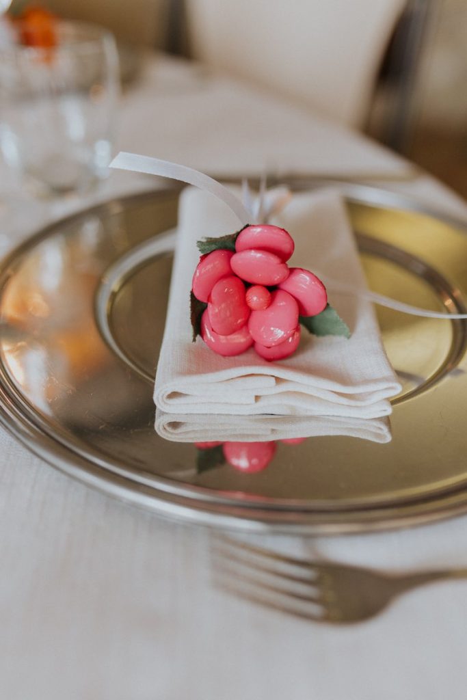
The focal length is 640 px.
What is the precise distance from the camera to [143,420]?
1.37 feet

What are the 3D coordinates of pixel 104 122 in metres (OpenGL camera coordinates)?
(-0.15, 0.26, -0.75)

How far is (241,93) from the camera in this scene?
1007 millimetres

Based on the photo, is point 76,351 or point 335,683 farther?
point 76,351

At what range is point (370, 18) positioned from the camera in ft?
3.90

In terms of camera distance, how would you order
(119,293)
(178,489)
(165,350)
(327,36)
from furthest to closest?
(327,36) → (119,293) → (165,350) → (178,489)

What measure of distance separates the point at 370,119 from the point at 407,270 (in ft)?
4.80

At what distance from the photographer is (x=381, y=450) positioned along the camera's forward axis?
15.7 inches

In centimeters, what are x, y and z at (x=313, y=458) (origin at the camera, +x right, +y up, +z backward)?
(5, -7, -39)

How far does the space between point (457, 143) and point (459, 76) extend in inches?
10.2

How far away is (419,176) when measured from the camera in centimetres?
80

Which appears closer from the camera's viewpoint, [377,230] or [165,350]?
[165,350]

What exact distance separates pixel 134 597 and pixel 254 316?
0.63ft

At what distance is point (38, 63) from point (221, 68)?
704 millimetres

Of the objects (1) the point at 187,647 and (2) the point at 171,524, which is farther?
(2) the point at 171,524

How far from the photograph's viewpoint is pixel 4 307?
1.73 ft

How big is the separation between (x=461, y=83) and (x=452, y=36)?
18 cm

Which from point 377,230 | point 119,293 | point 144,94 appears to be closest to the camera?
point 119,293

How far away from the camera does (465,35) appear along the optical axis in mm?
2391

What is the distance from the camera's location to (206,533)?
365 millimetres

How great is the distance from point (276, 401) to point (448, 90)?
2.46 metres

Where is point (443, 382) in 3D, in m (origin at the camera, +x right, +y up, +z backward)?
(0.15, -0.02, -0.46)

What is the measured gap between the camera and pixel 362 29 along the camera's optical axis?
1202mm
